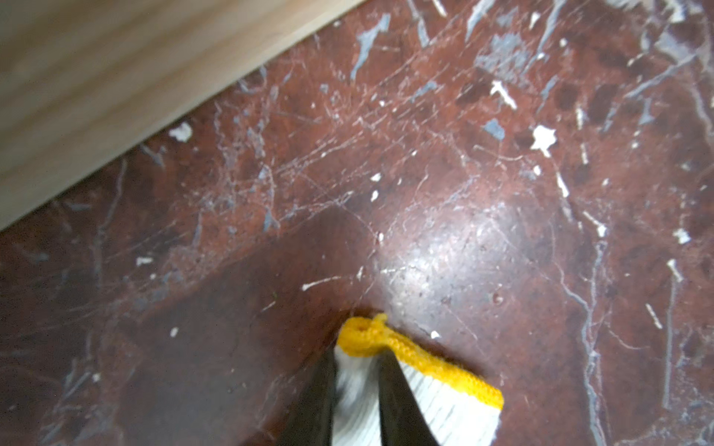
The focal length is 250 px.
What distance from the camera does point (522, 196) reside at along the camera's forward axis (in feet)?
0.318

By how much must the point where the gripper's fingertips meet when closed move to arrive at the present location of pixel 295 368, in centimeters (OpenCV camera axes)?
(-2.3, 0.2, 0.1)

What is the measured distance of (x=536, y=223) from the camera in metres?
0.099

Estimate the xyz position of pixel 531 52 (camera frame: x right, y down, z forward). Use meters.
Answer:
(0.062, -0.056, 0.089)

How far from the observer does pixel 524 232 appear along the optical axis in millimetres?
99

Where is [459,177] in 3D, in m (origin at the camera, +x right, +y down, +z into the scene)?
(0.039, -0.015, 0.093)

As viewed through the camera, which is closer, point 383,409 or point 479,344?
point 383,409

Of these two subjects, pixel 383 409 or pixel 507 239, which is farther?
pixel 507 239

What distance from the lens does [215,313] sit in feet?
0.293

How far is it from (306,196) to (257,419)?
84 mm

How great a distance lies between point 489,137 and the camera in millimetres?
92

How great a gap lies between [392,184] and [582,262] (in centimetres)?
8.8

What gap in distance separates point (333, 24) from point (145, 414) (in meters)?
0.144

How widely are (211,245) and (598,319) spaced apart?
0.162 meters

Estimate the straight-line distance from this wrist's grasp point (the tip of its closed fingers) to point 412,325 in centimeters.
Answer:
2.6

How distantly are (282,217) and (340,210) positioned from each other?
0.067 ft

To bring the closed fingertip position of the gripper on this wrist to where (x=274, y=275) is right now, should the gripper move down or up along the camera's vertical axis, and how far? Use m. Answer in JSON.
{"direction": "up", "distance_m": 0.033}

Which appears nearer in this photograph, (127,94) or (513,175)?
(127,94)

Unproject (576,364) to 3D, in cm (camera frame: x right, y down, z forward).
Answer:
(10.0, 6.0, 11.3)

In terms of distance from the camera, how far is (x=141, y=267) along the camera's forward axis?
8.4cm

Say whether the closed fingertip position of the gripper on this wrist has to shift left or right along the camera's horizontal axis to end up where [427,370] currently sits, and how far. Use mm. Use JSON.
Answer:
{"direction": "right", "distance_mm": 27}

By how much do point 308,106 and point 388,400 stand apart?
87 mm

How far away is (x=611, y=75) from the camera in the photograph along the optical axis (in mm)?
94

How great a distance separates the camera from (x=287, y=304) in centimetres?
9.2

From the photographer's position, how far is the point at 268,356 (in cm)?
9.4
